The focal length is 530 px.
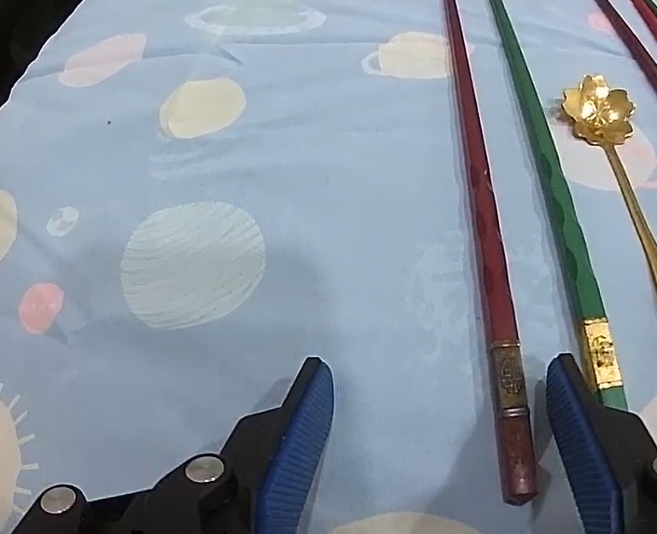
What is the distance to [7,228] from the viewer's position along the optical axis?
0.177m

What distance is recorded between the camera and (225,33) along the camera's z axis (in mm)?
222

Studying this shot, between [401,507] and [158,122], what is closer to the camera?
[401,507]

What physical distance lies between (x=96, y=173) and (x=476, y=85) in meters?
0.147

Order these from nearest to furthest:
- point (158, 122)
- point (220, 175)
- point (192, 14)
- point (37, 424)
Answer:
point (37, 424), point (220, 175), point (158, 122), point (192, 14)

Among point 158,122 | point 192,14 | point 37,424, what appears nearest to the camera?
point 37,424

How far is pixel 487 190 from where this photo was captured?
152 millimetres

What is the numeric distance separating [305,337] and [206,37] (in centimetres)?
15.8

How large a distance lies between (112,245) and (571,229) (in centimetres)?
14.4

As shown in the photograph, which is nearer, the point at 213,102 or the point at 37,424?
the point at 37,424

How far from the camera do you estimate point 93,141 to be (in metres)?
0.195

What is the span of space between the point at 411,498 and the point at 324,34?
18.3cm

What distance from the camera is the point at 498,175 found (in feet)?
0.516

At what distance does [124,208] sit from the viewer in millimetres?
173

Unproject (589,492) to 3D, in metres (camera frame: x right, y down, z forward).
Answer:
(0.044, 0.041, 0.079)

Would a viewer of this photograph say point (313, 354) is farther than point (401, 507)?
Yes

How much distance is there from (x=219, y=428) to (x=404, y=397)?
0.156 feet

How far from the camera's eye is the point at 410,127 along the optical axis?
173 mm

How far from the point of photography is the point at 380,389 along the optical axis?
0.418ft

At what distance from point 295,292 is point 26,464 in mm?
98

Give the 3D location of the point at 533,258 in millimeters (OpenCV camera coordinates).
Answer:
(57, -2, 140)

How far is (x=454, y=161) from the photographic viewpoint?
0.534 ft

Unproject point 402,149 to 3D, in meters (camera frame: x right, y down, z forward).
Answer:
(0.024, -0.038, 0.168)
